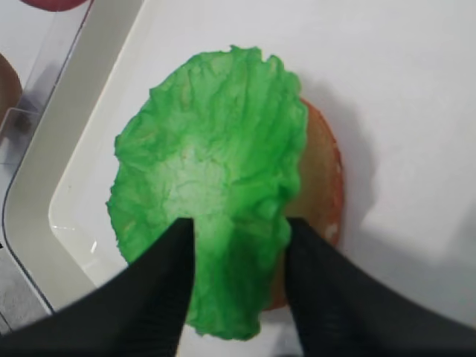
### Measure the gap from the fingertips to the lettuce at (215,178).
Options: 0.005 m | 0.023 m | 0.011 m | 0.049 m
0.023 m

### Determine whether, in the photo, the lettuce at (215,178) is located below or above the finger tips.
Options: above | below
above

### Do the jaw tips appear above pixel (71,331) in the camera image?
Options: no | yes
yes

